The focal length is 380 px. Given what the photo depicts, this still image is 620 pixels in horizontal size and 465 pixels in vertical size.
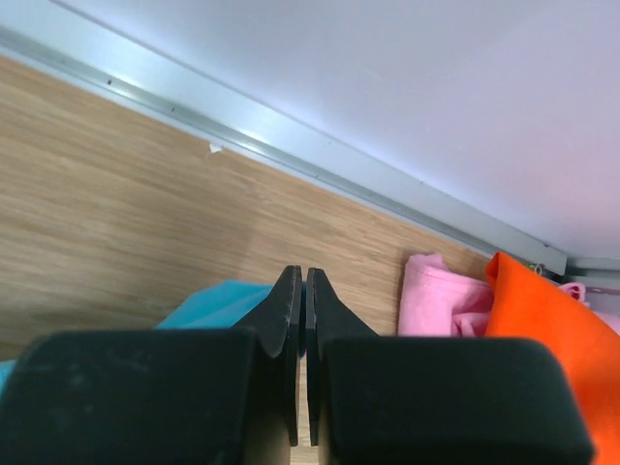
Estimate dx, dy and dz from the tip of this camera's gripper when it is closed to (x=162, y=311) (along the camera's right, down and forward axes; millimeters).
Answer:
(-68, 20, 31)

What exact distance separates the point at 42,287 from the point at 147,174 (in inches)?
2.57

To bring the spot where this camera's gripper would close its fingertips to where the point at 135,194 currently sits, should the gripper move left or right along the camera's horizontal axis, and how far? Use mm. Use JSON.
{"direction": "left", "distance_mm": 79}

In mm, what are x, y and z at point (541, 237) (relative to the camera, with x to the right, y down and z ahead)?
(209, 5, 343)

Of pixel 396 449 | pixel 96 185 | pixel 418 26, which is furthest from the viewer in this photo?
pixel 96 185

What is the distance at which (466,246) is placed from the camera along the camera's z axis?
292 millimetres

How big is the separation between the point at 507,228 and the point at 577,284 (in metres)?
0.076

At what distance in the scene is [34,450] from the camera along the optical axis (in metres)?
0.029

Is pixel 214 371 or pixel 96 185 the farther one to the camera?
pixel 96 185

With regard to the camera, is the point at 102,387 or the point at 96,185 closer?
the point at 102,387

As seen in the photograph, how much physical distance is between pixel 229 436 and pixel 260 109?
0.211m

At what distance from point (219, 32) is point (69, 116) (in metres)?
0.076

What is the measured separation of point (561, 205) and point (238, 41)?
0.771 ft

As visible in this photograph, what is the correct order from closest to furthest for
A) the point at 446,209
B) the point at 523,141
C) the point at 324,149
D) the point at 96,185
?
1. the point at 96,185
2. the point at 523,141
3. the point at 324,149
4. the point at 446,209

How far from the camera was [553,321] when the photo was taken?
248mm

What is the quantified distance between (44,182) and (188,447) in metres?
0.171

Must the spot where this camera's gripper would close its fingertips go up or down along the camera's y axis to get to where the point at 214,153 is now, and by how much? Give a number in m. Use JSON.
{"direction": "up", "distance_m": 0.058}

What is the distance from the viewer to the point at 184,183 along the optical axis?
0.186m

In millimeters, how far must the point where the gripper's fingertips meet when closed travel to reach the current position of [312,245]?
70

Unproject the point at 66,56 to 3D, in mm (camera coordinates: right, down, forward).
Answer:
(-115, -82, 176)

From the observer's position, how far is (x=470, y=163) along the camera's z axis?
233 millimetres

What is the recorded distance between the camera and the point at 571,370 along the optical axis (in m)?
0.238

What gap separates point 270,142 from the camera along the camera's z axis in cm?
22.3

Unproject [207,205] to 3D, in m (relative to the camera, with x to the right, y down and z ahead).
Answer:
(-0.052, -0.013, 0.191)

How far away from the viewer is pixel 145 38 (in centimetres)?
18.7

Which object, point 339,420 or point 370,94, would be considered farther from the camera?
point 370,94

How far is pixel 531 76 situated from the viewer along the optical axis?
14.6 centimetres
